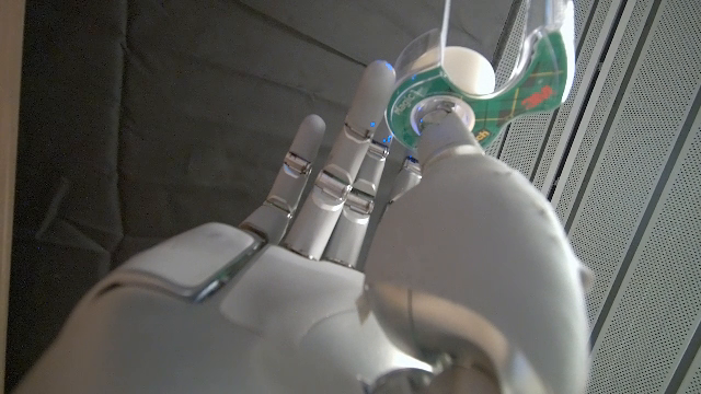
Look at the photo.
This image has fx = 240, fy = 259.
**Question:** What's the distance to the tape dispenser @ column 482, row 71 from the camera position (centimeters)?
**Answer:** Around 10.7 cm.

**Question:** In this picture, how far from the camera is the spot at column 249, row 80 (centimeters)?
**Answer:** Around 42.8 cm.

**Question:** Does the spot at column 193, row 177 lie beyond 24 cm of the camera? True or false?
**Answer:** True.

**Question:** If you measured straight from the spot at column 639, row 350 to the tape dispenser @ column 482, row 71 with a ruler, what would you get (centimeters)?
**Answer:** Around 128.5 cm.

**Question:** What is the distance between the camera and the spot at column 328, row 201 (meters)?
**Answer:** Around 0.119 m.

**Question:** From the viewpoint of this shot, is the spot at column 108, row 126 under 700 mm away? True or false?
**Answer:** True.

